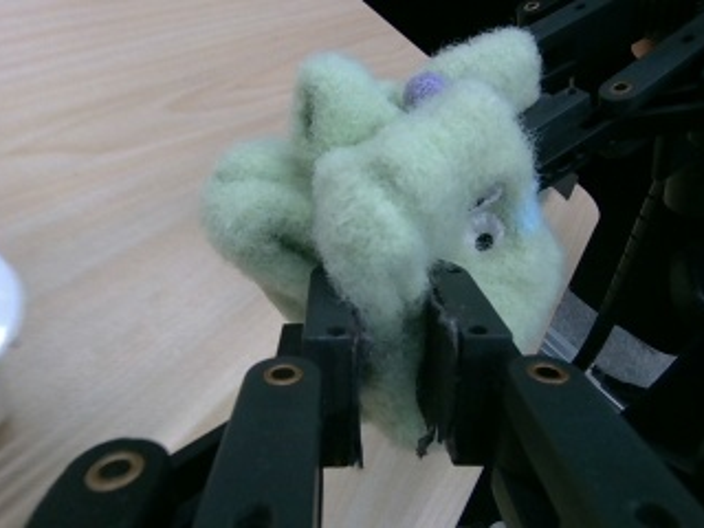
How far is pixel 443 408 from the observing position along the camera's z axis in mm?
80

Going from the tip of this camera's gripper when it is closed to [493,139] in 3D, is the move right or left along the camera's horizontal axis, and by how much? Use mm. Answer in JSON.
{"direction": "right", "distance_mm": 23}

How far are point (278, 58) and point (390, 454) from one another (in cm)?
28.2

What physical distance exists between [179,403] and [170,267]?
64 mm

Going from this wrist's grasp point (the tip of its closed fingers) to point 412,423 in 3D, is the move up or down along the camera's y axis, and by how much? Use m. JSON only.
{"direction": "down", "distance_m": 0.025}

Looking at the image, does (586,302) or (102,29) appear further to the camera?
(586,302)

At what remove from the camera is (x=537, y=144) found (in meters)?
0.130

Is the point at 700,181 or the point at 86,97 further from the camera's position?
the point at 86,97

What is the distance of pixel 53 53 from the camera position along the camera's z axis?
259 mm

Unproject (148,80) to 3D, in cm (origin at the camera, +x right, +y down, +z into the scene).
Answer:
(-12.0, -10.9, 28.0)

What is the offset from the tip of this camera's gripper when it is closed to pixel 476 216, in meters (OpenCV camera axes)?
(0.022, -0.019, 0.004)

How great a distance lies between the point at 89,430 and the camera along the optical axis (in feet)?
0.554

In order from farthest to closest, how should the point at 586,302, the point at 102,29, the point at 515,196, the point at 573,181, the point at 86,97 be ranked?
the point at 586,302, the point at 573,181, the point at 102,29, the point at 86,97, the point at 515,196

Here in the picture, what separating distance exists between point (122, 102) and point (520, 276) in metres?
0.237

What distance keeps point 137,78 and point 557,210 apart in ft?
1.057

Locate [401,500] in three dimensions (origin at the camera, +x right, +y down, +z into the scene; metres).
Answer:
(0.021, 0.101, 0.204)

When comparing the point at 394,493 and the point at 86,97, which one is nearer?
the point at 394,493

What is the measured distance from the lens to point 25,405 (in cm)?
16.5

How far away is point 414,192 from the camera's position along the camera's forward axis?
90 mm

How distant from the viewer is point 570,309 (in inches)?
48.79

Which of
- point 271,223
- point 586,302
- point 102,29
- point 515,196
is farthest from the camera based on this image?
point 586,302

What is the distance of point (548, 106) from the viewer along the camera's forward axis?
0.132 m

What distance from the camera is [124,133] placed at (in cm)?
25.0

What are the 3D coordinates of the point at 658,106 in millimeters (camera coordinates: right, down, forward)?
(82, -42, 127)

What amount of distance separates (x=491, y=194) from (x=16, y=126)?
0.228 meters

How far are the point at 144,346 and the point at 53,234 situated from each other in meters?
0.065

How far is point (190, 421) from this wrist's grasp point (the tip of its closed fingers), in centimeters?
11.5
